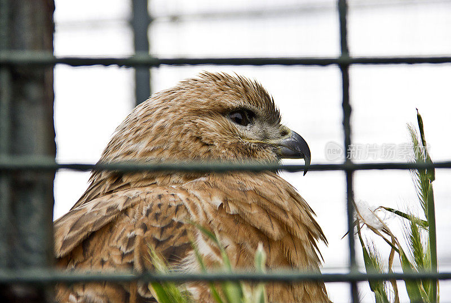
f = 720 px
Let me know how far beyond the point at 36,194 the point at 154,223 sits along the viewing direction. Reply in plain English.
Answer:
Close to 111 mm.
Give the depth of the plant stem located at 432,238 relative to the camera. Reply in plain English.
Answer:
Estimated at 335 mm.
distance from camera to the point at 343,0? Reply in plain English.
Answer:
Roughly 318 mm from the viewpoint.
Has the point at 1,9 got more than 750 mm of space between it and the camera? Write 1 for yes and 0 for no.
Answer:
0
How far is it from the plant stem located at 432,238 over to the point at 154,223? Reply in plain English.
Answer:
They're about 161 mm apart.
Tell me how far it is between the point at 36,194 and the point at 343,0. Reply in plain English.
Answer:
Roughly 157 mm in a straight line.
